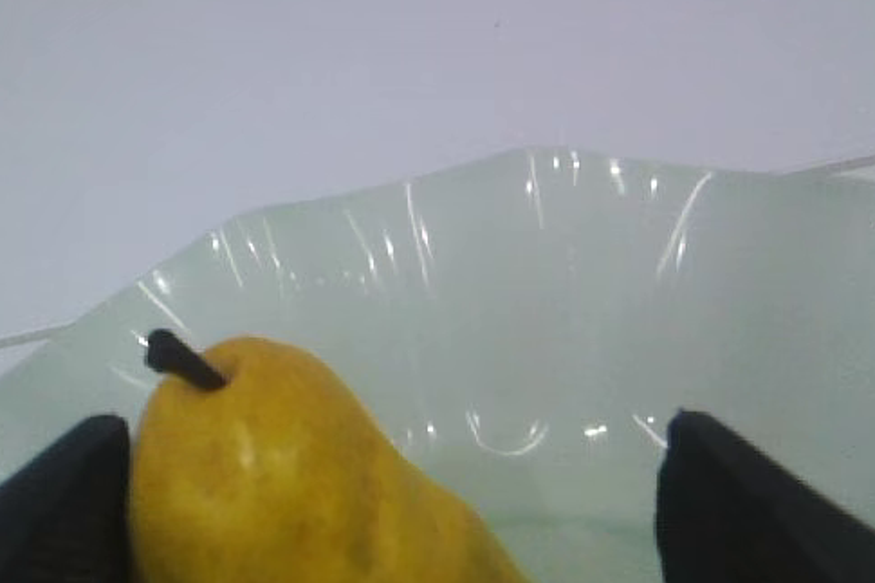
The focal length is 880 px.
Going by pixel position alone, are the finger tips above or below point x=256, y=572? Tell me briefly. The finger tips appear above point x=256, y=572 in the picture.
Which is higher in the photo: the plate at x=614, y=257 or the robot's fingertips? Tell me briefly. In the photo, the plate at x=614, y=257 appears higher than the robot's fingertips.
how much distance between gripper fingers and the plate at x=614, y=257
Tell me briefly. Around 10.8 centimeters, I'd say.
